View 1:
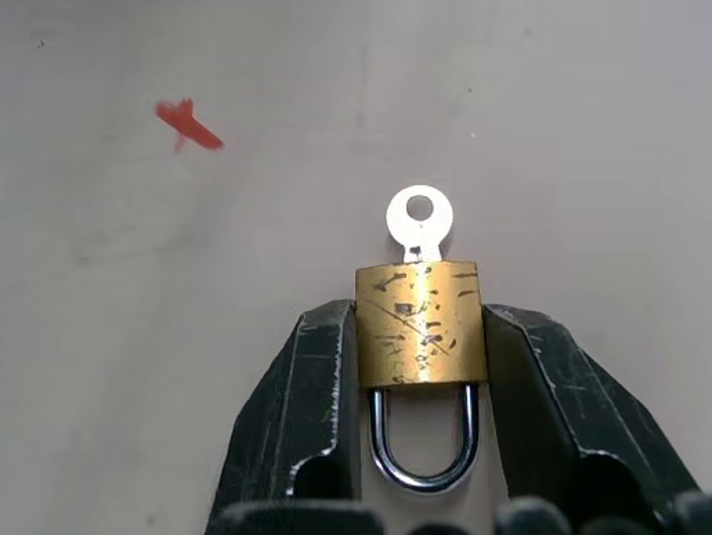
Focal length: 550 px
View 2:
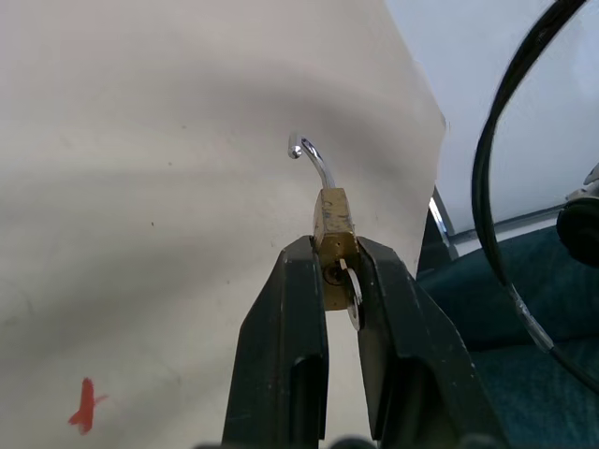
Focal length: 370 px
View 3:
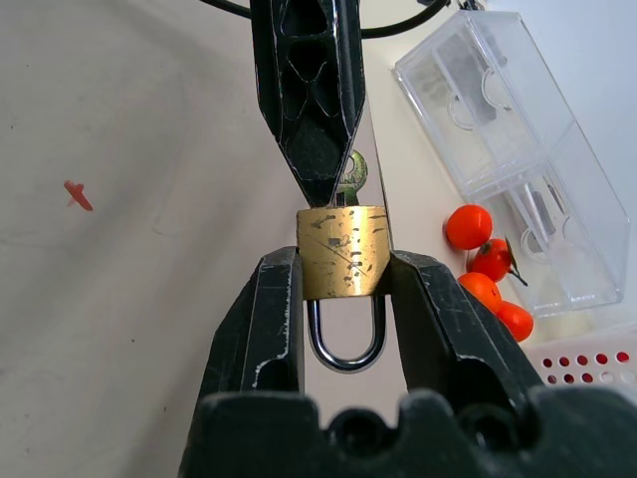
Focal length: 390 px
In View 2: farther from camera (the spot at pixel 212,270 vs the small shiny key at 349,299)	the spot at pixel 212,270
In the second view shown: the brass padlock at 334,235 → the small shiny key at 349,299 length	0.6 in
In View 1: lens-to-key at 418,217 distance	4.2 in
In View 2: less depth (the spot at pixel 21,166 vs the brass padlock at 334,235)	the brass padlock at 334,235
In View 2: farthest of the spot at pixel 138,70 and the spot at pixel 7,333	the spot at pixel 138,70
